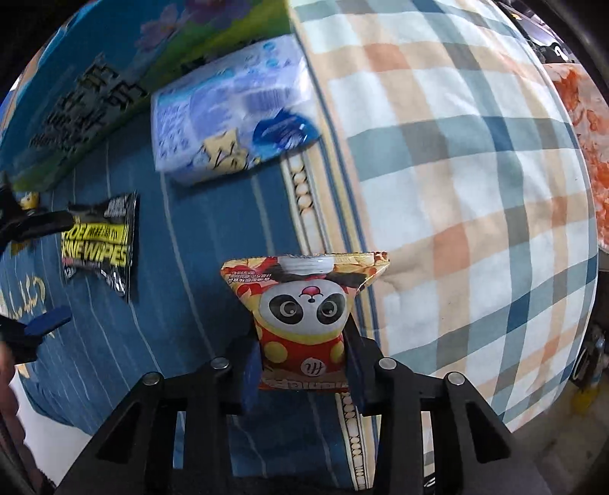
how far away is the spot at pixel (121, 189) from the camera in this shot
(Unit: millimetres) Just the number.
140

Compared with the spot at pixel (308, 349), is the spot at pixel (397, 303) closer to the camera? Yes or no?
no

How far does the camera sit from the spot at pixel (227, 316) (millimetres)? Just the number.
146

